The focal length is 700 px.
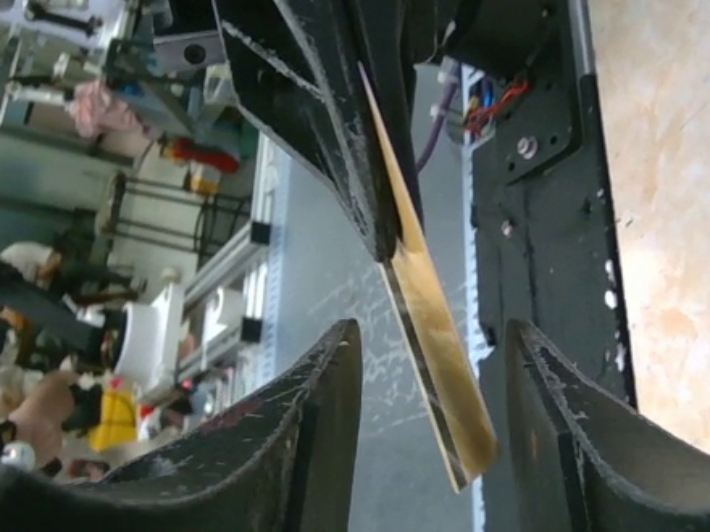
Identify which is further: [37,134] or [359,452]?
[37,134]

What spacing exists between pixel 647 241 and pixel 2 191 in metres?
5.370

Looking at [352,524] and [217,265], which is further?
[217,265]

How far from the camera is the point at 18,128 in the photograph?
4838mm

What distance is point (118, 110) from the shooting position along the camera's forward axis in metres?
3.317

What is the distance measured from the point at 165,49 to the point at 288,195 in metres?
0.632

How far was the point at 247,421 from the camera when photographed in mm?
94

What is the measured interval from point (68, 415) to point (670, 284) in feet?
2.819

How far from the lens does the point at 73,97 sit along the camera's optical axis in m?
3.252

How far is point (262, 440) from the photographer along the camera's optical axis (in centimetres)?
8.6

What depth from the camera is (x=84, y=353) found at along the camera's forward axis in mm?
1030

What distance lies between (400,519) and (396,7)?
0.423 meters

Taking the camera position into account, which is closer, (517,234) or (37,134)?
(517,234)

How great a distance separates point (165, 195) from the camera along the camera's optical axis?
4.085m

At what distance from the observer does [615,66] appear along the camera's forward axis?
39.3cm

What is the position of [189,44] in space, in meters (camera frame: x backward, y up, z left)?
(-0.197, 0.061, 0.045)

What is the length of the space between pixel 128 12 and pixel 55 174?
2591mm

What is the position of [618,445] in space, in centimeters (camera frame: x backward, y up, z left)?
(-8.0, -2.1, -3.1)

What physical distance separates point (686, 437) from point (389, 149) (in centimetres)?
24.2

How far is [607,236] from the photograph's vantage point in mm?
374

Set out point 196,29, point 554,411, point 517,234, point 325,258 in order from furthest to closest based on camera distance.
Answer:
point 325,258, point 517,234, point 196,29, point 554,411

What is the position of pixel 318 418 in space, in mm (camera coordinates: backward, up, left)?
(-96, -20, 4)

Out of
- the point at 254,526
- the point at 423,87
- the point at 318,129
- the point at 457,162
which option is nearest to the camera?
the point at 254,526
